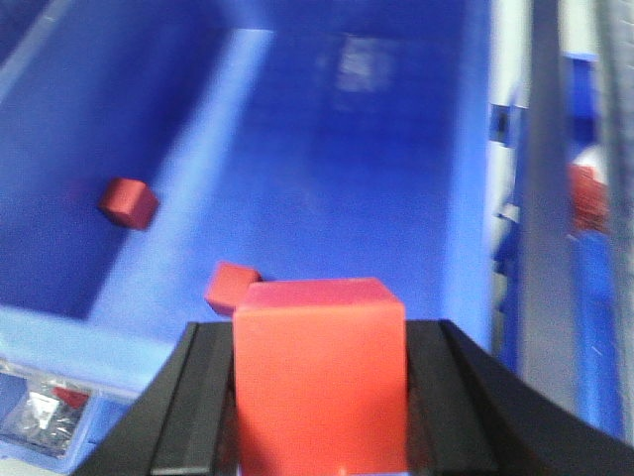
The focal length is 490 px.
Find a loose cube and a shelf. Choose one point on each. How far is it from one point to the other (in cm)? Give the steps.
Loose cube: at (127, 203), depth ≈ 44.7 cm
Shelf: at (547, 198), depth ≈ 41.9 cm
Offset in the image plane ≈ 36.8 cm
Depth offset = 44.7 − 41.9 = 2.8 cm
Total distance = √(offset in the image plane² + depth offset²) = √(36.8² + 2.8²) = 36.9 cm
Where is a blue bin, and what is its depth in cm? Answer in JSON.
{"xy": [59, 342], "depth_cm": 24.4}
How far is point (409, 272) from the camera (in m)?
0.427
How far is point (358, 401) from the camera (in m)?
0.098
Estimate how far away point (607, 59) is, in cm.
56.3
